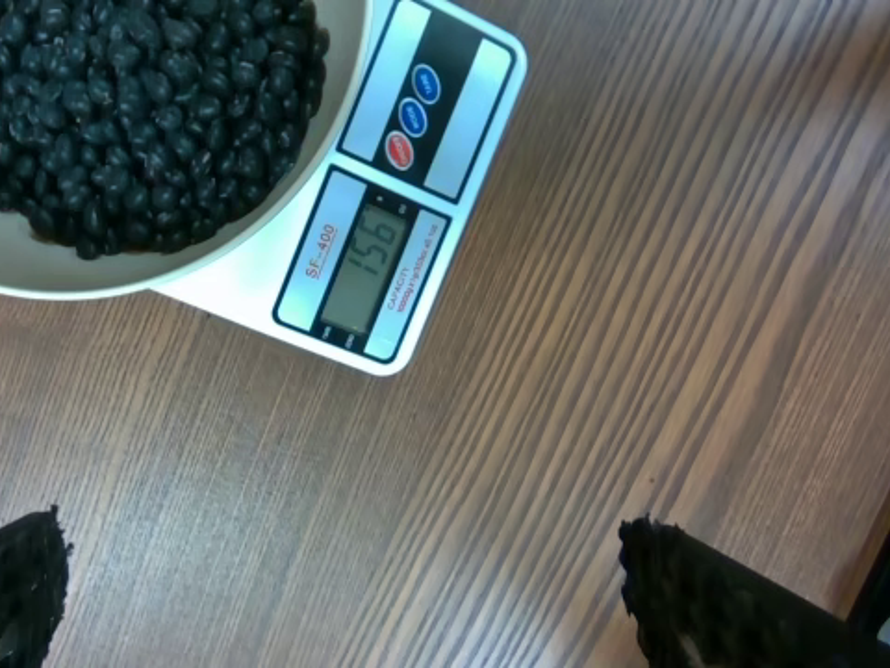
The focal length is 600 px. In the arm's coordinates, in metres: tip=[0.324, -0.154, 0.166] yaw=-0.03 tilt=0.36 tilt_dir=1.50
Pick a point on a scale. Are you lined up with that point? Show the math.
Scale: pixel (330, 281)
Spot straight below the gripper: (349, 374)
Gap right in the image: about -0.008 m
Gap up in the image: about 0.042 m
Image right, in the arm's axes = (cos(yaw), sin(yaw)) = (cos(-0.03), sin(-0.03)) = (1.000, -0.030)
Image up, in the arm's axes = (-sin(yaw), cos(yaw)) = (0.030, 1.000)
Move = gap right * image right + gap up * image up = -0.008 * (1.000, -0.030) + 0.042 * (0.030, 1.000) = (-0.007, 0.042) m
New position = tip + move = (0.324, -0.154) + (-0.007, 0.042) = (0.317, -0.112) m
Distance to move = sqrt((-0.007)^2 + 0.042^2) = 0.043 m
Lined up (within 0.02 m)? 0.043 >= 0.02, so no
